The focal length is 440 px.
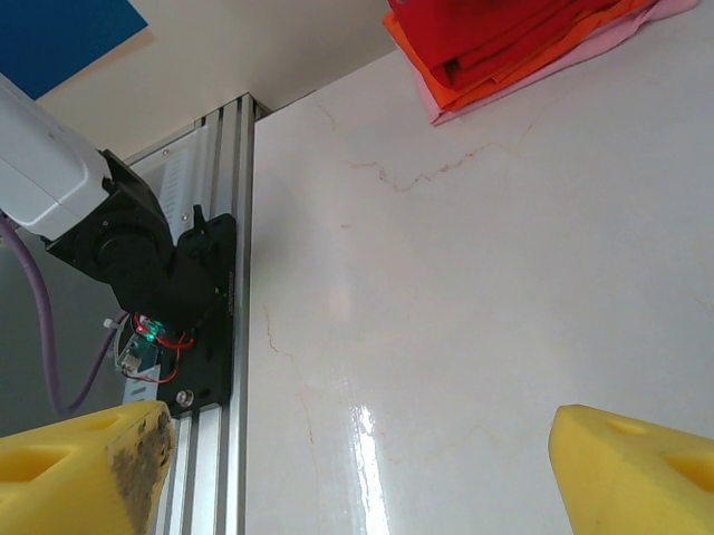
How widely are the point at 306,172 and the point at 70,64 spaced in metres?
0.332

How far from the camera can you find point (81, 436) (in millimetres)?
74

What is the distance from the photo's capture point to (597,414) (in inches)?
3.32

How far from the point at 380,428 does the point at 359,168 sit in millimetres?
233

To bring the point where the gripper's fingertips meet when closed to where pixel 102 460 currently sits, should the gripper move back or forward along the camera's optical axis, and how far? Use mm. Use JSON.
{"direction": "back", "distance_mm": 23}

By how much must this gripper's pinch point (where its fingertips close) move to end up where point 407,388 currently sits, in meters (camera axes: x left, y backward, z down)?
(-0.033, -0.187, 0.044)

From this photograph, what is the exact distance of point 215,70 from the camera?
1.778 feet

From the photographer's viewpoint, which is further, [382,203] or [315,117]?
[315,117]

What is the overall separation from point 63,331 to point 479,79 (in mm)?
500

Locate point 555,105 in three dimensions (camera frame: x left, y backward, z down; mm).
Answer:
(-158, -343, -128)

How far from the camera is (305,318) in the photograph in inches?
13.62

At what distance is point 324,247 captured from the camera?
375mm

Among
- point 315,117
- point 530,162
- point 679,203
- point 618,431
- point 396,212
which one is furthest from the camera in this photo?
point 315,117

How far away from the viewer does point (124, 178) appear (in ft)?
1.019

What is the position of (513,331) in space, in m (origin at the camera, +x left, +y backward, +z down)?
(-0.098, -0.269, 0.039)

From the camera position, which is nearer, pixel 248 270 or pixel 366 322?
pixel 366 322

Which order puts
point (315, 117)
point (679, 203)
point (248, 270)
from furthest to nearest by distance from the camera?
point (315, 117) → point (248, 270) → point (679, 203)

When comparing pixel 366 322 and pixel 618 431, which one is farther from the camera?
pixel 366 322

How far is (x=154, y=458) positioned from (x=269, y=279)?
300 millimetres

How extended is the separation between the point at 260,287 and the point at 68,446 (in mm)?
316

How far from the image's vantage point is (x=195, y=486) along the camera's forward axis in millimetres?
314

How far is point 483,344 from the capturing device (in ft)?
0.897

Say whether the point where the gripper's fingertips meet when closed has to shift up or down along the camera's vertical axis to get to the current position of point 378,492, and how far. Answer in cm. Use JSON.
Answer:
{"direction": "down", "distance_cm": 9.9}

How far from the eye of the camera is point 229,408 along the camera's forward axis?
1.099 ft

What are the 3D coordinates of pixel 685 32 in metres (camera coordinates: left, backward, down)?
(-0.245, -0.323, -0.174)

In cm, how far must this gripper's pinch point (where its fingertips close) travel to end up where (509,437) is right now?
18.0

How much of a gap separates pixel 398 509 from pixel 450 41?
1.079ft
